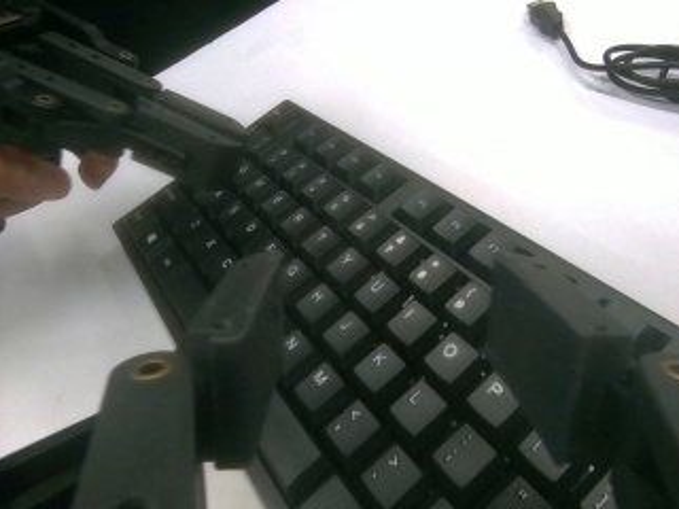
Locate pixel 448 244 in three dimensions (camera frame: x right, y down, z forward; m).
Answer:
(0.042, -0.004, 0.176)

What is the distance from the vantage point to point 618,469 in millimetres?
67

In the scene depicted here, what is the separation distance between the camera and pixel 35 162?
19.4 cm

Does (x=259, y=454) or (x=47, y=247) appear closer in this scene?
(x=259, y=454)

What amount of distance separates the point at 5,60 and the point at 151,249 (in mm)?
98

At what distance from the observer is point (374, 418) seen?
143 millimetres

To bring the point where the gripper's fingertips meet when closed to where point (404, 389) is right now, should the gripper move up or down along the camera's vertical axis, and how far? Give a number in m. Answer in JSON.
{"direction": "down", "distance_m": 0.037}

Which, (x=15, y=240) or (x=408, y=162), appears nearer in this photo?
(x=408, y=162)

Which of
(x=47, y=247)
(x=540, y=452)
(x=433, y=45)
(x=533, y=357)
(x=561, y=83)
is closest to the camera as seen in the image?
(x=533, y=357)

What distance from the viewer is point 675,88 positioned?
0.21 meters

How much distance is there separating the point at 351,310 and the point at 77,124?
12.0cm

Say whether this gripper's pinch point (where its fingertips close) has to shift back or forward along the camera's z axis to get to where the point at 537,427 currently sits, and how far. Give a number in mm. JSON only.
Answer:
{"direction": "back", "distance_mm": 31}

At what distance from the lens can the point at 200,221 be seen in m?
0.23

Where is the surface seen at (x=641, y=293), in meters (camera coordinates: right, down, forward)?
(0.110, 0.014, 0.166)

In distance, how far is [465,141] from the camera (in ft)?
0.80

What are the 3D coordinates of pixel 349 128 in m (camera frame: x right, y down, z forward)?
(0.006, -0.077, 0.281)

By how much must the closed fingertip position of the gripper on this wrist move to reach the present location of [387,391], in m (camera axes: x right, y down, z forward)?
(0.005, 0.038, 0.037)

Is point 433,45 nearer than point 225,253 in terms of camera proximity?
No

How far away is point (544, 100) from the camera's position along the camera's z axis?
24.7 cm

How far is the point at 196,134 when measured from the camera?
18.3 centimetres

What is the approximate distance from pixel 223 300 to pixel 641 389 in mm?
66

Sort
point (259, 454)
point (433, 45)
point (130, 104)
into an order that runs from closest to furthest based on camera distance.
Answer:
point (259, 454), point (130, 104), point (433, 45)

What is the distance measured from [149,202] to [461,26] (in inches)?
9.41

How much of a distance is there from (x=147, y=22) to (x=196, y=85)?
14.9cm

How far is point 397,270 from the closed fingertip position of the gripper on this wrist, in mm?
65

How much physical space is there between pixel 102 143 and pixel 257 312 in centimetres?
13.2

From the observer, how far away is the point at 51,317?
0.810 ft
